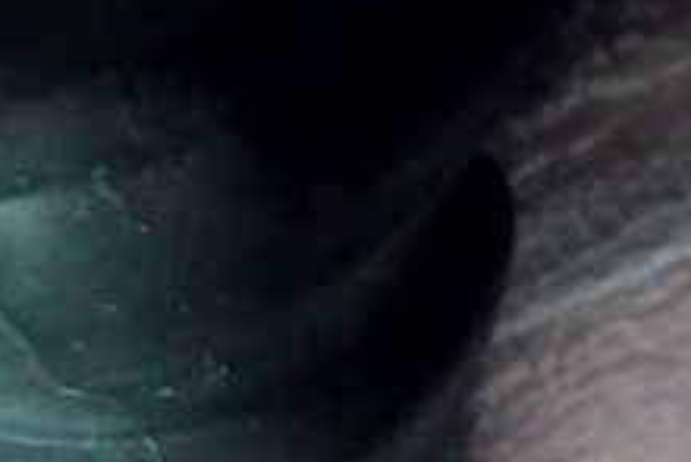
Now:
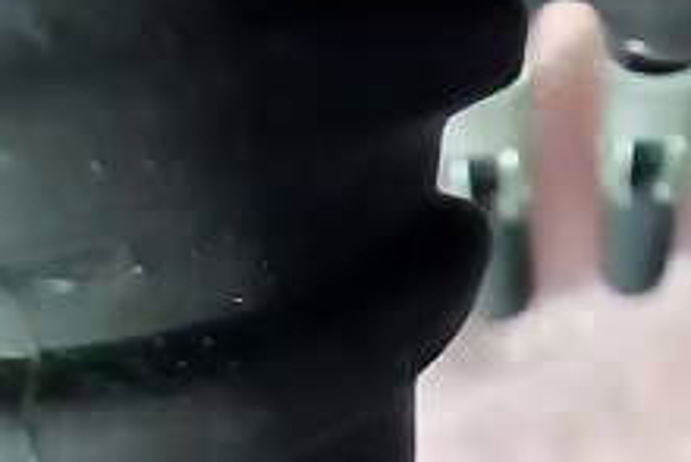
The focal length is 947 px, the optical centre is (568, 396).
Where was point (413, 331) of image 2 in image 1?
on the gripper
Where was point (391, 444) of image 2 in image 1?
on the gripper
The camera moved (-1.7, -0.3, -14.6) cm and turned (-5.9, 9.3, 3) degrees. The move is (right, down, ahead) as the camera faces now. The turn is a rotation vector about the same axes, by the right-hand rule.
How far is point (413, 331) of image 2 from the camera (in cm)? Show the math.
Same point in image 1: it moves with the camera, so can't triangulate
Depth ≈ 6.4 cm
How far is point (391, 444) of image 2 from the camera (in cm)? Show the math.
Same point in image 1: it moves with the camera, so can't triangulate
Depth ≈ 6.8 cm
